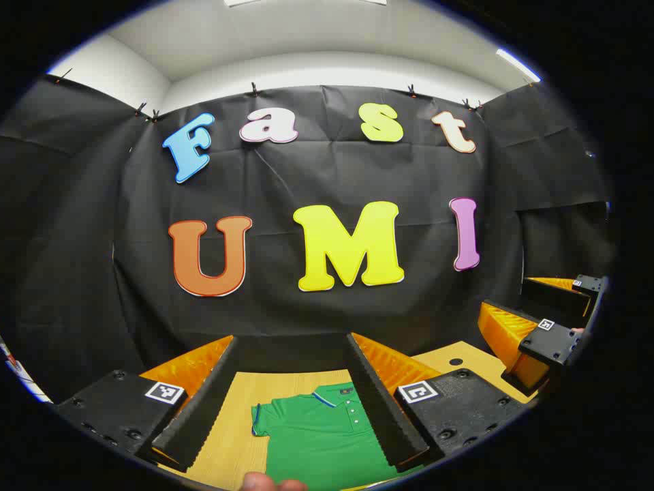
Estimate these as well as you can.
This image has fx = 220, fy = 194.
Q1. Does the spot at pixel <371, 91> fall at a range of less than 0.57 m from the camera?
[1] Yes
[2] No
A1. [2]

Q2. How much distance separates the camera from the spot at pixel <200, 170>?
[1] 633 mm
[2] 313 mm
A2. [1]

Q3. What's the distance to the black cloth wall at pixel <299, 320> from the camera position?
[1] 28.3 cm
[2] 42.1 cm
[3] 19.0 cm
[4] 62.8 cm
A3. [4]

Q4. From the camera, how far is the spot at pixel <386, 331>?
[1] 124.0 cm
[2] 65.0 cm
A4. [2]

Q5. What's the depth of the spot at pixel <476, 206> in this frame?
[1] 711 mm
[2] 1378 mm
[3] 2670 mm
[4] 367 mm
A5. [1]

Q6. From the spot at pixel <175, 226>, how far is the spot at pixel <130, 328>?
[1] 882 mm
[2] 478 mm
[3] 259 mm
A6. [2]

